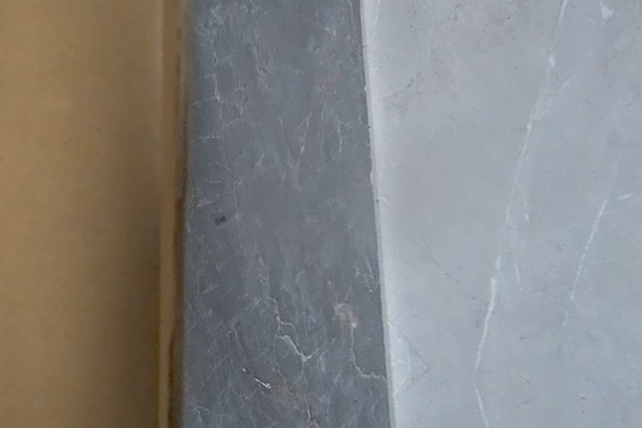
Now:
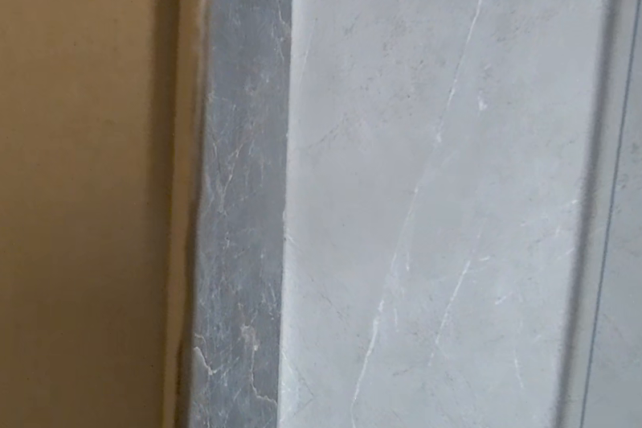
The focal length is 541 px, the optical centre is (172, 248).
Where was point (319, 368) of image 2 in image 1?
[431, 336]
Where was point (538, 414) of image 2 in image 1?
out of view
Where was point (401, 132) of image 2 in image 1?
[503, 62]
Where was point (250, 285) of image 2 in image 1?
[340, 259]
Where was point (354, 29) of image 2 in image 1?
out of view
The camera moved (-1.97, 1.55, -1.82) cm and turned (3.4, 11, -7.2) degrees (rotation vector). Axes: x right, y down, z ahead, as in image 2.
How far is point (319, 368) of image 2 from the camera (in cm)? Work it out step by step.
Same point in image 1: (431, 336)
Lens distortion: small, but non-square pixels can throw off triangulation
Depth by eye ≈ 51.0 cm
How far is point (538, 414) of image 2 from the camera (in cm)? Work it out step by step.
Same point in image 1: out of view, so can't triangulate
Depth by eye ≈ 40.1 cm
